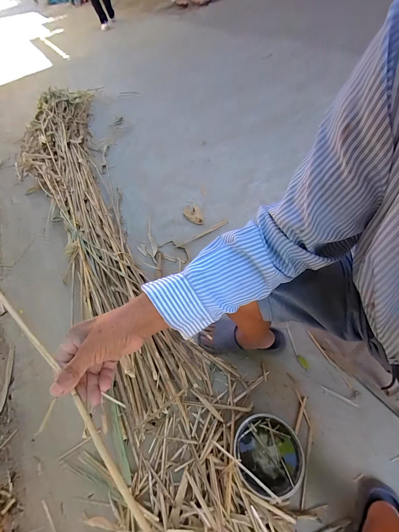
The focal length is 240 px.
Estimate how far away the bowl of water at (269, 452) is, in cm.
60.8
